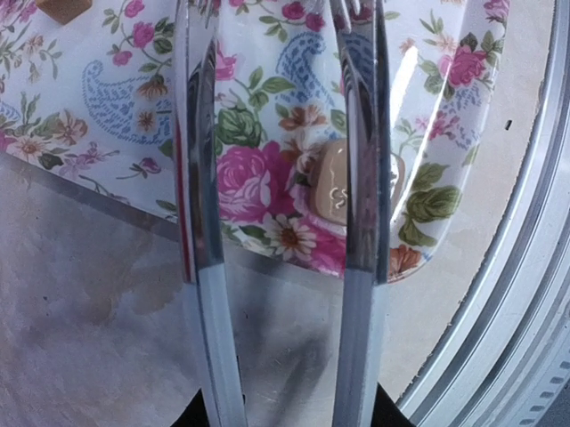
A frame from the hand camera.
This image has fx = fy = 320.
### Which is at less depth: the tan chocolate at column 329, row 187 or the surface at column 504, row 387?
The tan chocolate at column 329, row 187

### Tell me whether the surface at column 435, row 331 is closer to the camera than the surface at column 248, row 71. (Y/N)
N

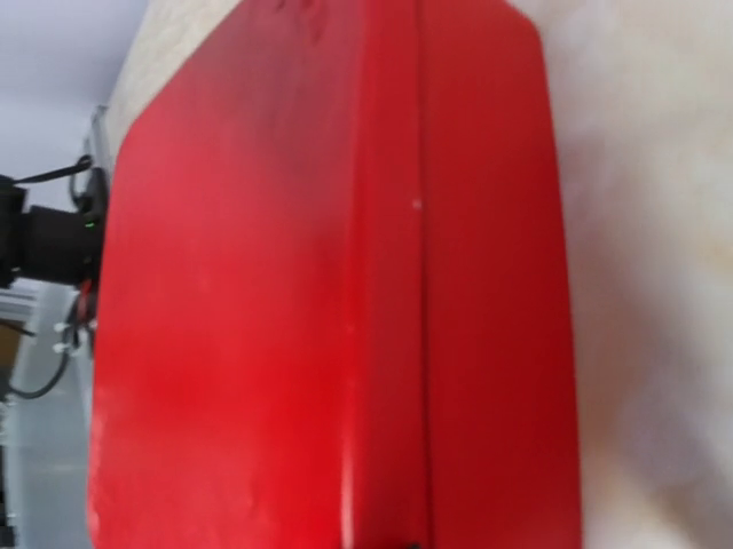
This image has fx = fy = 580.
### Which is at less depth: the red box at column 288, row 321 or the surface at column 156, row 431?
The red box at column 288, row 321

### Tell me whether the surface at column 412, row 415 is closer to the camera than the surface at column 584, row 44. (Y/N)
Y

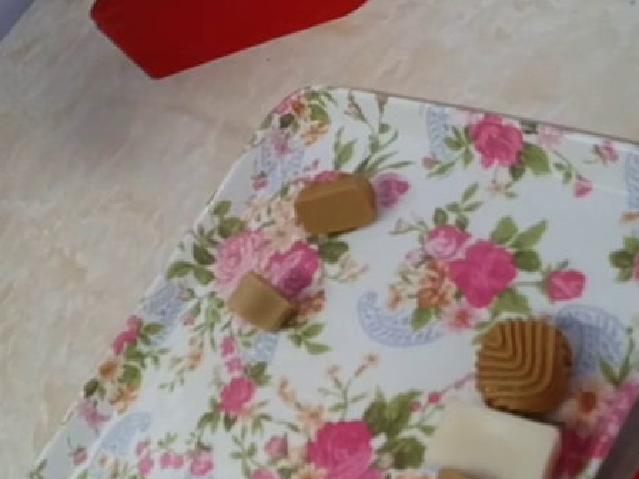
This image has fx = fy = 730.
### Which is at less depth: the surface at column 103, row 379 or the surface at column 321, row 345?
The surface at column 321, row 345

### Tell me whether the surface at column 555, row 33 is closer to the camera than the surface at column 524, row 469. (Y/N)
N

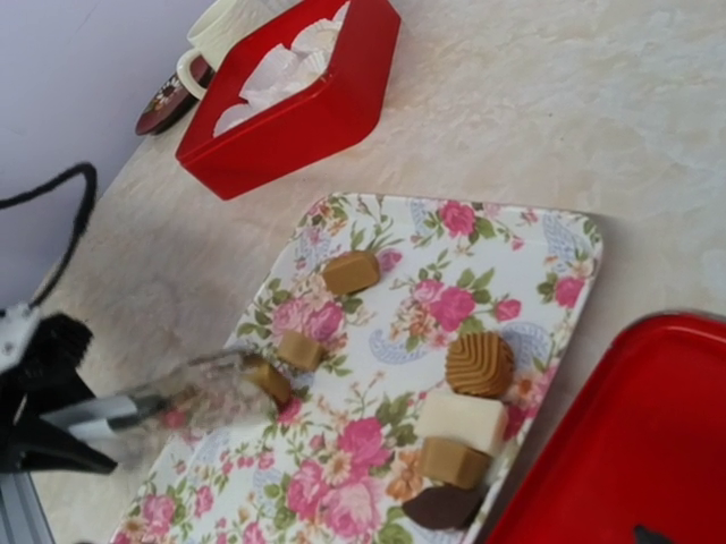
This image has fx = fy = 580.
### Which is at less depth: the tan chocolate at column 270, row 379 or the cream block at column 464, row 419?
The cream block

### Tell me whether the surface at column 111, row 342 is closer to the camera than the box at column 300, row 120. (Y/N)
N

